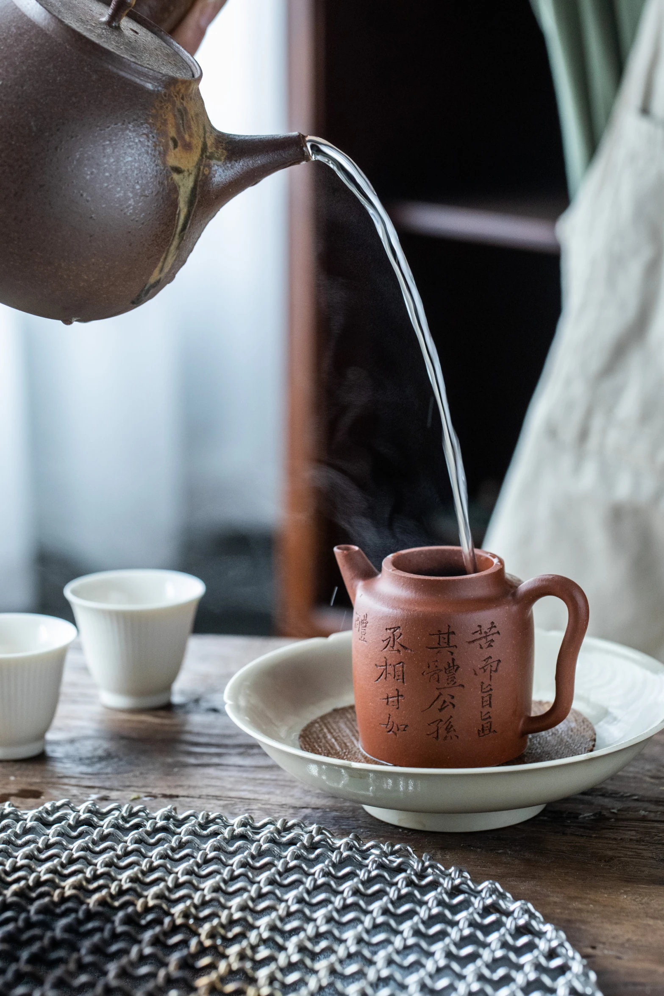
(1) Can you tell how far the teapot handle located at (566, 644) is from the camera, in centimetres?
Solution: 56.6
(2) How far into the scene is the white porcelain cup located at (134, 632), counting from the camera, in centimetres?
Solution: 67.0
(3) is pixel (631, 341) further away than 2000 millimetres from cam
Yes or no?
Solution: No
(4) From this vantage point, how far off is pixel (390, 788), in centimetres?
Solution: 53.1
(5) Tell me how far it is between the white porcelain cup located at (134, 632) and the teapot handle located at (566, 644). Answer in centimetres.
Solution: 20.4
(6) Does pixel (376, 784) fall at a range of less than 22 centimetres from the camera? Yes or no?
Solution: No
